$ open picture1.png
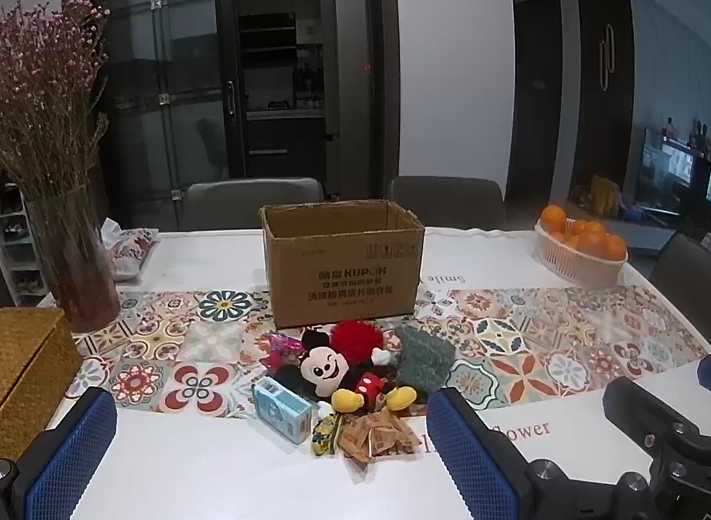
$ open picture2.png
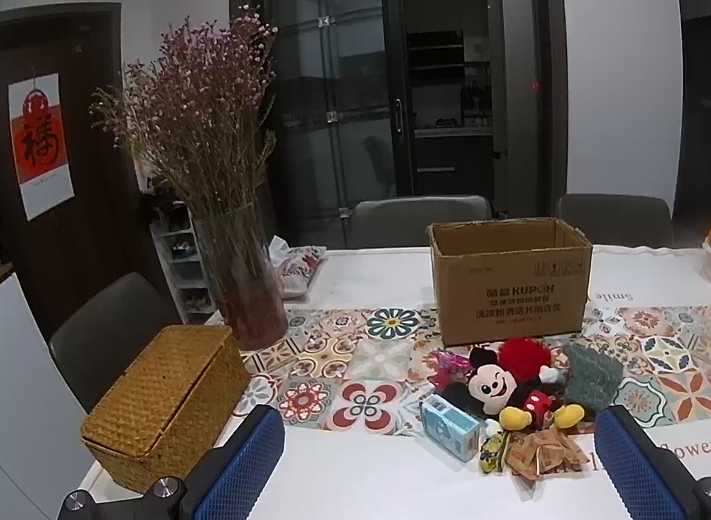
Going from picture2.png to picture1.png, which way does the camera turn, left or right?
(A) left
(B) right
B
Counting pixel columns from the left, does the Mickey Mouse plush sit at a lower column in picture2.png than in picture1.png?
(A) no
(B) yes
A
